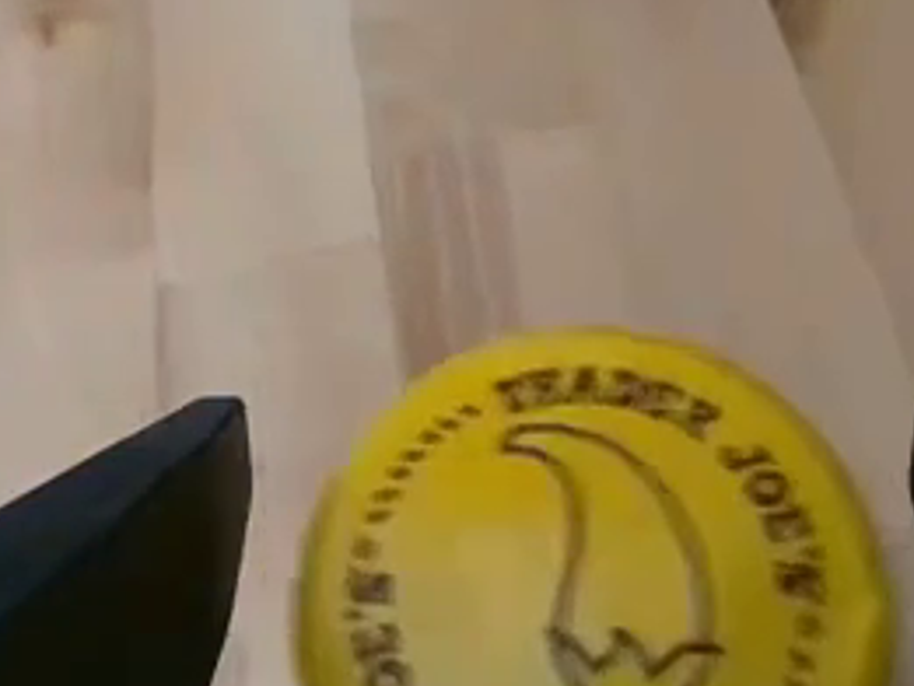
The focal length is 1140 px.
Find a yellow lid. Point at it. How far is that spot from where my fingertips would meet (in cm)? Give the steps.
Where the fingertips would meet: pixel (576, 466), depth ~ 11.0 cm
Yellow lid: pixel (590, 621), depth ~ 8.7 cm
Ahead = object depth - fingertip depth = 8.7 - 11.0 = -2.3 cm
Right of the fingertips ~ -0.1 cm
Down from the fingertips ~ 0.8 cm
Straight-line distance = sqrt(ahead**2 + right**2 + down**2) = sqrt((-2.3)**2 + (-0.1)**2 + 0.8**2) = 2.4 cm
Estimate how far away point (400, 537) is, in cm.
9.3
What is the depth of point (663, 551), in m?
0.088
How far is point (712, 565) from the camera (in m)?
0.088
